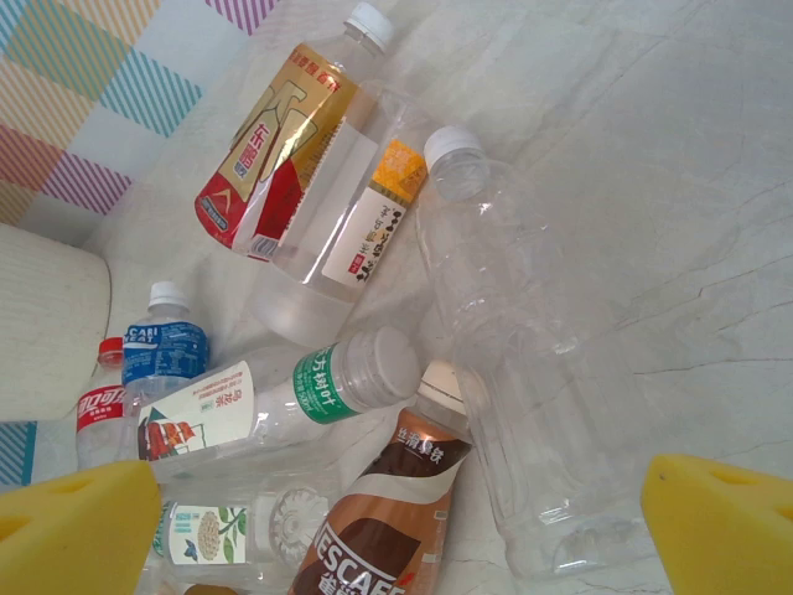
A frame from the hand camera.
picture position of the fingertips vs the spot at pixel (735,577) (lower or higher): higher
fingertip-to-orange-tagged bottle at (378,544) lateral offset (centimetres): 0.7 left
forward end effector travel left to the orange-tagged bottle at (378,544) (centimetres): 6.9
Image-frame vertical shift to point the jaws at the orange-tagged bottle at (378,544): down
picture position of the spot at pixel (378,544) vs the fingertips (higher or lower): lower
